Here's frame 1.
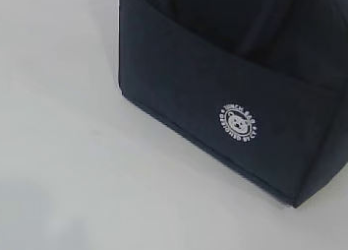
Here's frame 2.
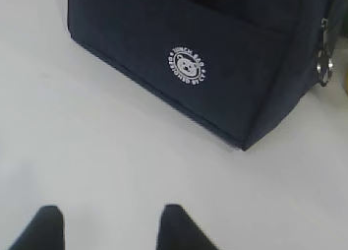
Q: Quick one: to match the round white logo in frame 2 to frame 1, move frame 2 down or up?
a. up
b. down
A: b
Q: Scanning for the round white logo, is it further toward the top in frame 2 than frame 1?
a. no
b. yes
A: b
